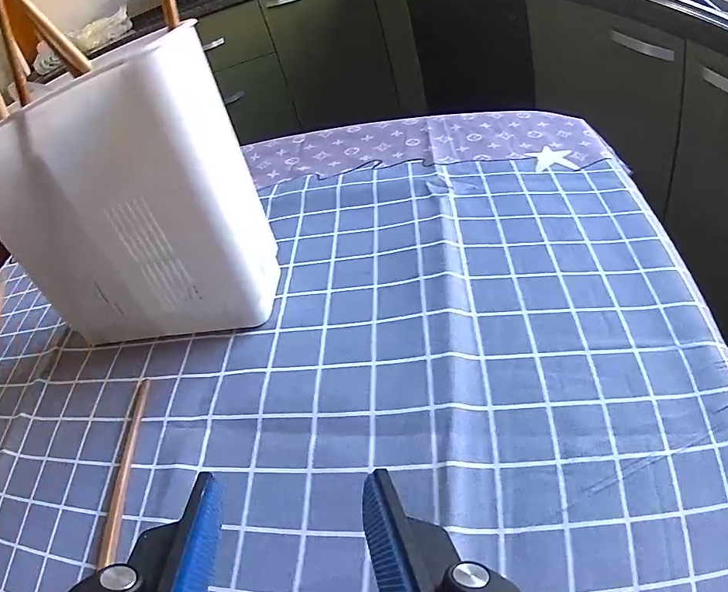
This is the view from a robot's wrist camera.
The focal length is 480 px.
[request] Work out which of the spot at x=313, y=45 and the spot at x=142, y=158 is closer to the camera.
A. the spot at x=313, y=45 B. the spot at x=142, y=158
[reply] B.
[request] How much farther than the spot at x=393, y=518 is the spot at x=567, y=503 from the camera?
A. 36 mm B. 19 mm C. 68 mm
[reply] C.
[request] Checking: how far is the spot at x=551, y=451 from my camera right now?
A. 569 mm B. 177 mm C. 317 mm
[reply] B.
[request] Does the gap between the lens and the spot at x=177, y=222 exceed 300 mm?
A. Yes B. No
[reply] B.
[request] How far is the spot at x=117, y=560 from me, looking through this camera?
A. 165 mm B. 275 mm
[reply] A.
